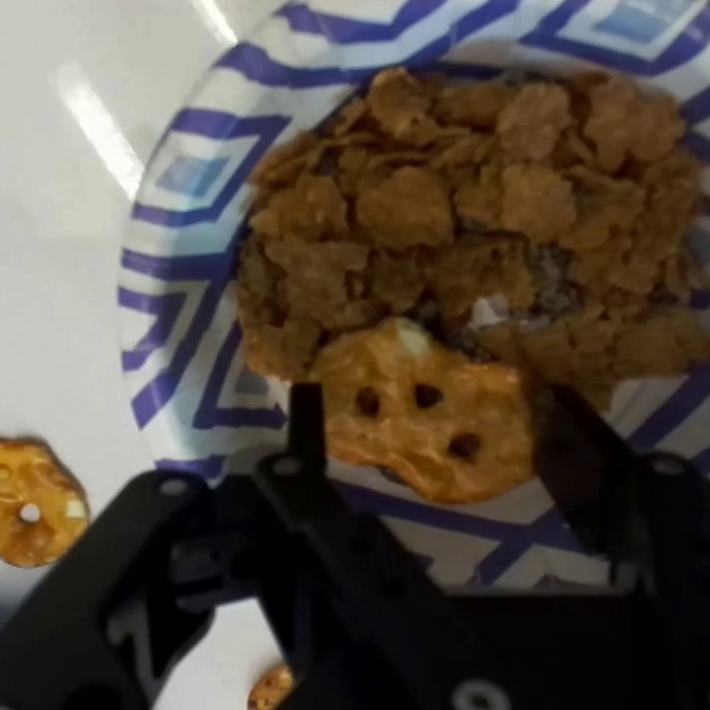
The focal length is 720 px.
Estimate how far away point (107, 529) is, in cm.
10.5
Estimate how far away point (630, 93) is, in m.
0.145
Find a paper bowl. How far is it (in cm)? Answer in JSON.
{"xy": [192, 177], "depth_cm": 14.5}
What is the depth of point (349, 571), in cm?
9.0
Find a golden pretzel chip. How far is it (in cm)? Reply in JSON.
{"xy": [404, 449], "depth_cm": 16.9}
